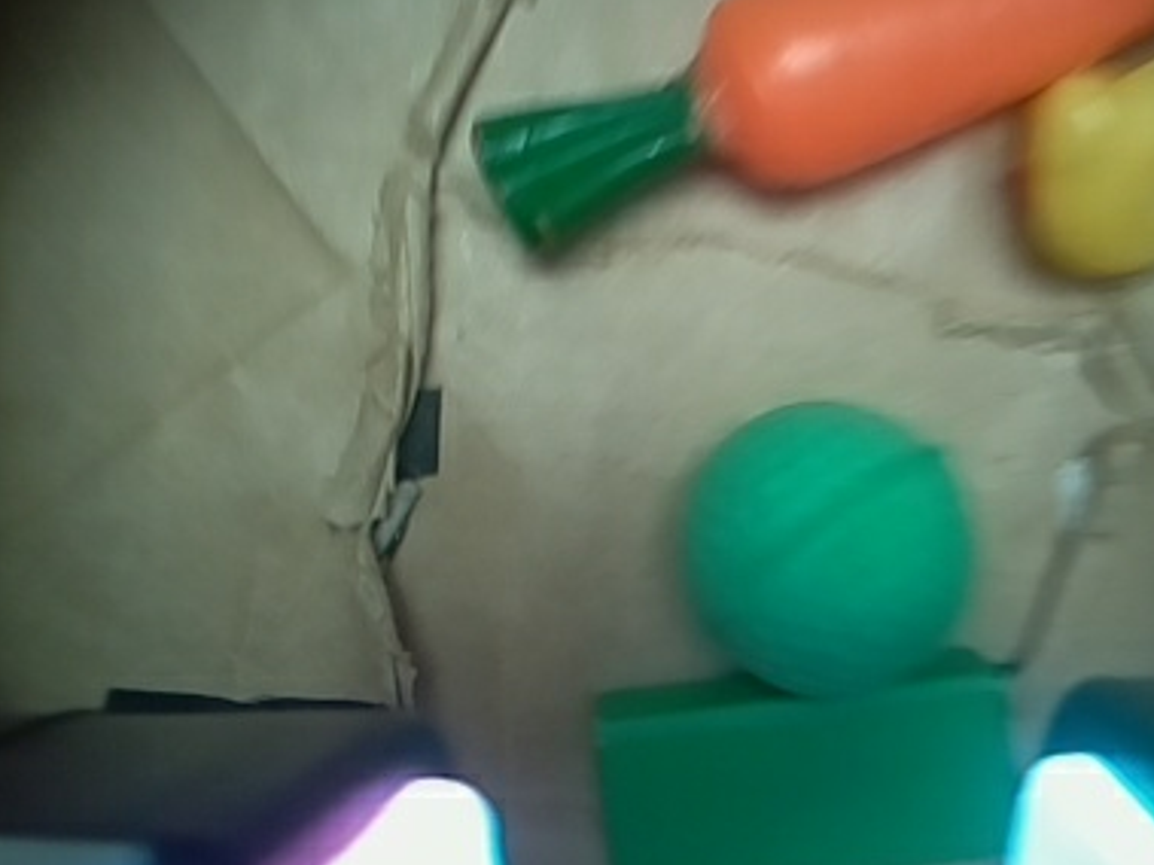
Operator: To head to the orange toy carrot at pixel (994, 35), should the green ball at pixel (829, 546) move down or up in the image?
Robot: up
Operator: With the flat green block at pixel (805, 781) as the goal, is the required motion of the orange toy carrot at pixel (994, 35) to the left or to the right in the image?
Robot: left
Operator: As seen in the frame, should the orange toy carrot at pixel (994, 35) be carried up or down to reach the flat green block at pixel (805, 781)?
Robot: down
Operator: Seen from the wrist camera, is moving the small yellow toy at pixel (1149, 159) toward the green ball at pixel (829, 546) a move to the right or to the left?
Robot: left
